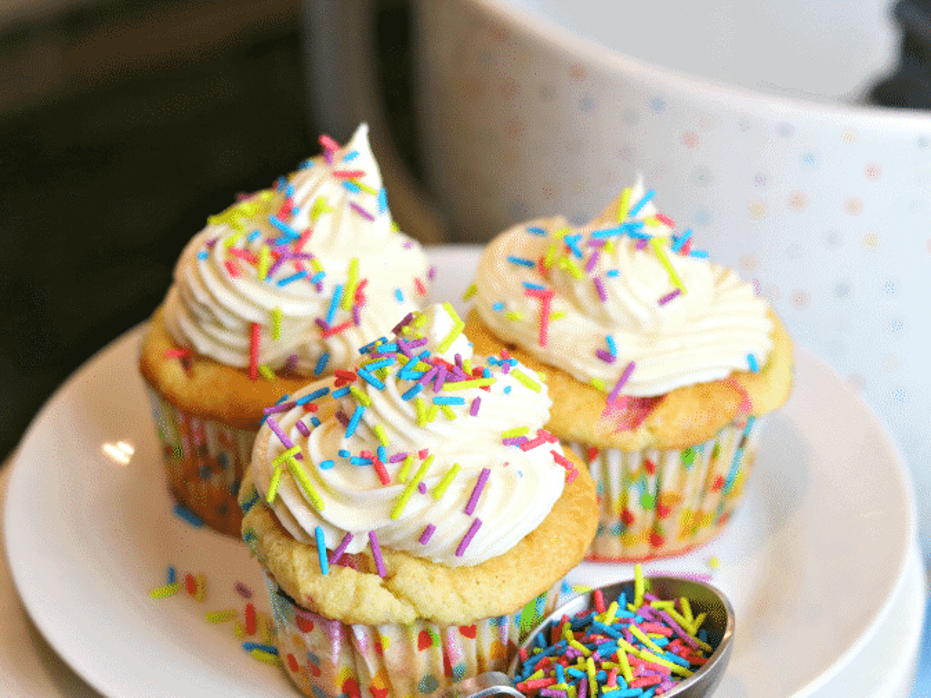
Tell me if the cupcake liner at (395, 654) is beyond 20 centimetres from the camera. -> Yes.
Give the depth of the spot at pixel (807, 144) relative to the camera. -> The spot at pixel (807, 144) sits about 44.4 centimetres away.
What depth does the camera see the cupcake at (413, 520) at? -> That's 35.3 centimetres.
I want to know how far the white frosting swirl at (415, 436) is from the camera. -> Somewhere near 35.7 centimetres.
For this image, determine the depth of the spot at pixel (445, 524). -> 35.3 centimetres from the camera.
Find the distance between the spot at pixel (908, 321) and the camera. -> Around 46.4 centimetres.
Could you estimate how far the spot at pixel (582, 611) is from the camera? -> Somewhere near 38.1 centimetres.
